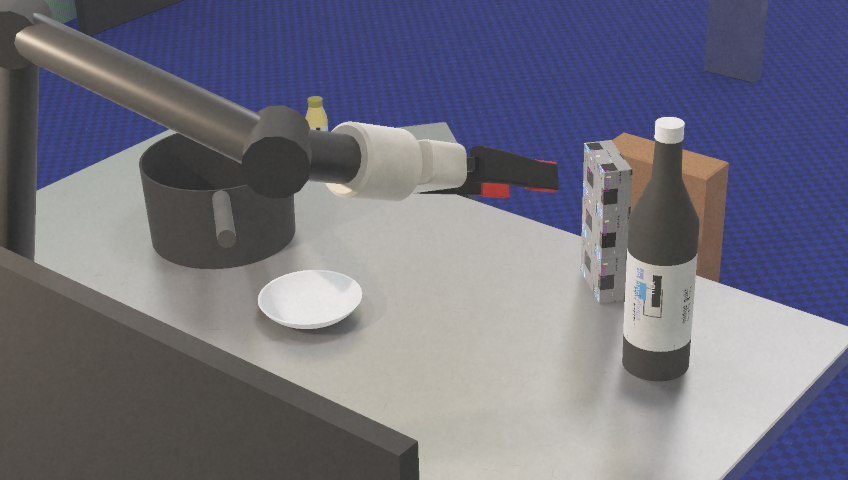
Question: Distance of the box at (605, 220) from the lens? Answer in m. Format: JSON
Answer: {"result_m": 1.70}

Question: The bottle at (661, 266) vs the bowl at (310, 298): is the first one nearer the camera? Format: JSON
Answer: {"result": true}

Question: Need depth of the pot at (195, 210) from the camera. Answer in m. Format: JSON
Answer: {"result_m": 1.82}

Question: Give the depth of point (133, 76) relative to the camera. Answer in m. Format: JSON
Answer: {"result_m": 1.14}

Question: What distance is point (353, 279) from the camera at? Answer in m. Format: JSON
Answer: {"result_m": 1.83}

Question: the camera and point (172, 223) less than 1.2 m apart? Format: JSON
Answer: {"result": false}

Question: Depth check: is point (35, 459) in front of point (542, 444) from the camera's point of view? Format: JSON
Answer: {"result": true}

